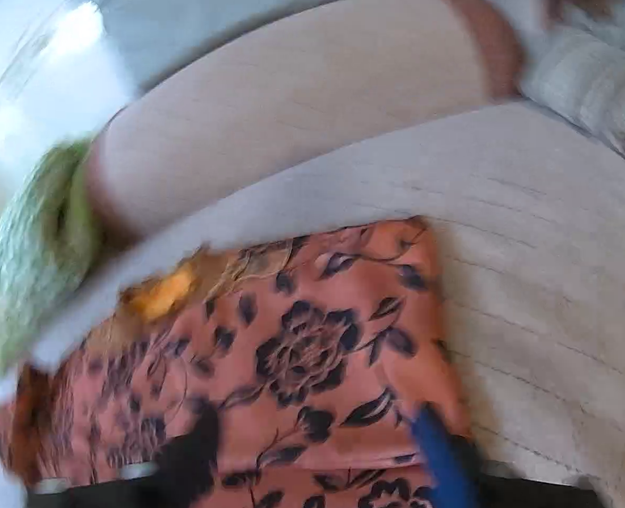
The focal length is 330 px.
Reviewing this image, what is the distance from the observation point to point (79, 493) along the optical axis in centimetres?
5.3

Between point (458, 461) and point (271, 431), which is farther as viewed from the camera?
point (271, 431)

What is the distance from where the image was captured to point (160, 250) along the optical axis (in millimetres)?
424

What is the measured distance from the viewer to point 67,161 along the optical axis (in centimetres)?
44.4

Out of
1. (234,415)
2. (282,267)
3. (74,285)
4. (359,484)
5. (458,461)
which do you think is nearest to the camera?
(458,461)

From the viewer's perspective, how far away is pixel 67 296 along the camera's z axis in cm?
44.8

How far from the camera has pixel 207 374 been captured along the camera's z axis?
8.77 inches

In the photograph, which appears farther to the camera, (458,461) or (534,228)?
(534,228)

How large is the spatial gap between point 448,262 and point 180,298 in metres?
0.23

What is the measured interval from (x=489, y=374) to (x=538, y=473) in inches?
2.41

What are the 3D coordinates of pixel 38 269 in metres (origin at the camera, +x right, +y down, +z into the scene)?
(-0.446, 0.001, 0.399)

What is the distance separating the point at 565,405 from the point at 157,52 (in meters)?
0.75

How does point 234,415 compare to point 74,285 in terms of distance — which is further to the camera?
point 74,285

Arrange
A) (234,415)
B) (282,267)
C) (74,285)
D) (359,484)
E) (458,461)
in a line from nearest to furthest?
1. (458,461)
2. (359,484)
3. (234,415)
4. (282,267)
5. (74,285)

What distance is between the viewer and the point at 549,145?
10.30 inches

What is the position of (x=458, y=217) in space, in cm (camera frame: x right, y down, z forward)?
(11.3, -3.2, 23.8)

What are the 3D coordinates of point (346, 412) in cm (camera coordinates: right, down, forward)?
(1.9, 8.6, 16.3)

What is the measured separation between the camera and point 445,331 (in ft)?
0.59

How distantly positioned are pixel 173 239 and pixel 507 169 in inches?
15.99

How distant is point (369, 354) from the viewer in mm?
179

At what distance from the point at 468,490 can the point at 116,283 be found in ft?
1.60

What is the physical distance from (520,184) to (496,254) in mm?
88

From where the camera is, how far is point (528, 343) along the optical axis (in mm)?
149
